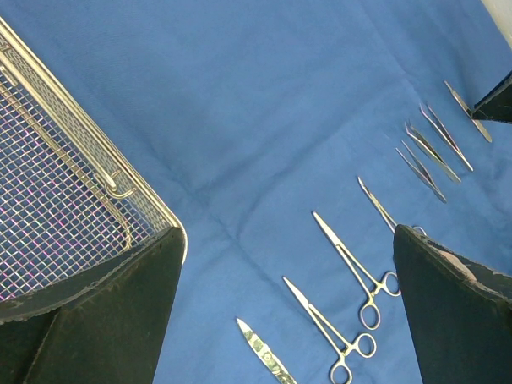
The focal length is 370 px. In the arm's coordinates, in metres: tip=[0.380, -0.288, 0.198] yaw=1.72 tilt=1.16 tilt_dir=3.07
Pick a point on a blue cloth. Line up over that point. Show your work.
Blue cloth: at (252, 85)
Going straight down, the gripper lands at: (190, 253)
Error right in the picture ≈ 0.050 m
Error up in the picture ≈ 0.163 m
Picture right, in the arm's axes = (cos(yaw), sin(yaw)) = (cos(1.72), sin(1.72)) = (-0.149, 0.989)
Picture up, in the arm's axes = (-sin(yaw), cos(yaw)) = (-0.989, -0.149)
Move = error right * picture right + error up * picture up = 0.050 * (-0.149, 0.989) + 0.163 * (-0.989, -0.149) = (-0.169, 0.025) m
Target = tip + move = (0.380, -0.288) + (-0.169, 0.025) = (0.211, -0.263) m
Distance to move = sqrt((-0.169)^2 + 0.025^2) = 0.171 m
Lined up before moving (within 0.02 m)? 0.171 >= 0.02, so no
